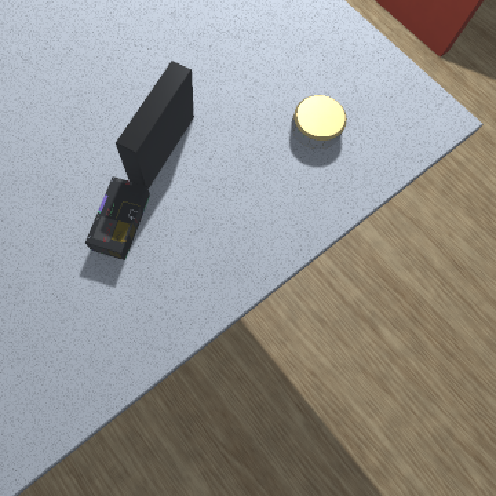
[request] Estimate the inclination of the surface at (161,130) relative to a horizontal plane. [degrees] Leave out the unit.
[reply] 90
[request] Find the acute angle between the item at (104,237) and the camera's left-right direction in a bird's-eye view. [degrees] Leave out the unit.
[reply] 74
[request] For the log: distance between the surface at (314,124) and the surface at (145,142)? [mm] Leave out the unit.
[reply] 281
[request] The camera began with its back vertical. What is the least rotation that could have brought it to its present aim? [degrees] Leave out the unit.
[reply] 71
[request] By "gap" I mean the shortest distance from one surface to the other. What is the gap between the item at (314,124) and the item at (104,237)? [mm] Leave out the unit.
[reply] 259
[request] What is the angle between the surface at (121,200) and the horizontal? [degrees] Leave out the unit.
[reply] 0
